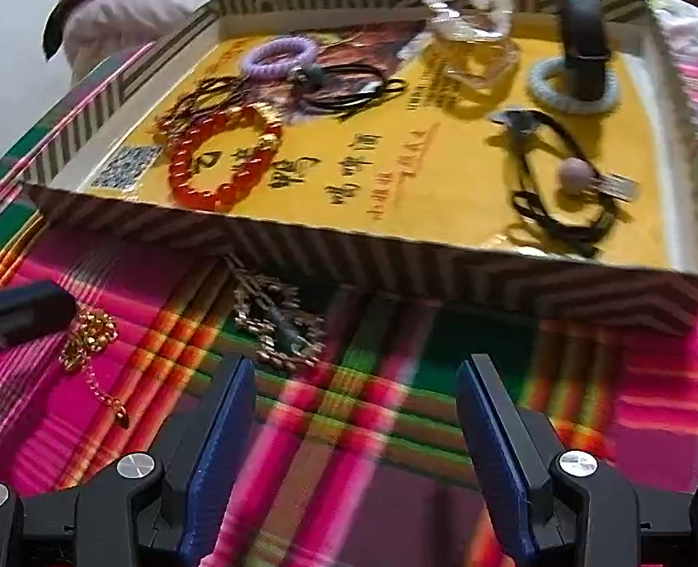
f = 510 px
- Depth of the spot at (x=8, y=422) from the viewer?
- The distance from the camera to the spot at (x=8, y=422) is 17.9 cm.
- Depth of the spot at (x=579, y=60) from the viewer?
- The distance from the camera to the spot at (x=579, y=60) is 19.5 cm.
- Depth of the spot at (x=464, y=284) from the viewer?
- The distance from the camera to the spot at (x=464, y=284) is 16.7 cm.
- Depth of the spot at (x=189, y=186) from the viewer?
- The distance from the camera to the spot at (x=189, y=186) is 24.0 cm.
